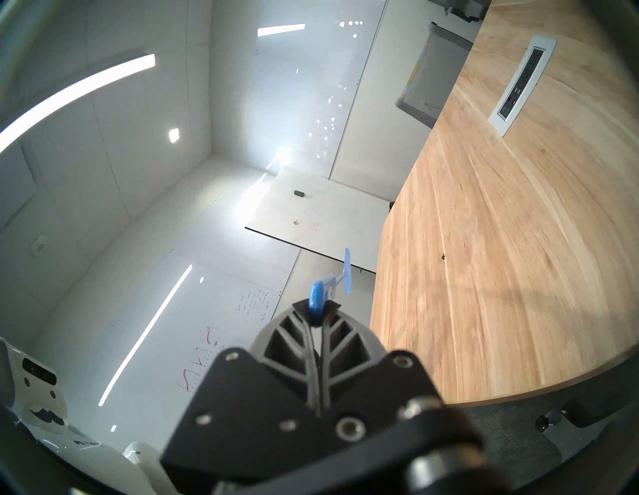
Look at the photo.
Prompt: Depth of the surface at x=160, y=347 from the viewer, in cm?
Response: Somewhere near 178.6 cm.

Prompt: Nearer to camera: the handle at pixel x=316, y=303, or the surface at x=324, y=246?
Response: It looks like the handle at pixel x=316, y=303 is nearer.

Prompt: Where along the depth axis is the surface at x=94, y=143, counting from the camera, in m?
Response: It's 1.649 m away.

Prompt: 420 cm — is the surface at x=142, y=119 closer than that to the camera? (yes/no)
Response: Yes.

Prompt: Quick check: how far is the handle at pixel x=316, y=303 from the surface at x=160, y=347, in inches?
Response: It's about 88.3 in.

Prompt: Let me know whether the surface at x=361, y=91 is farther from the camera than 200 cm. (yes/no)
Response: Yes.

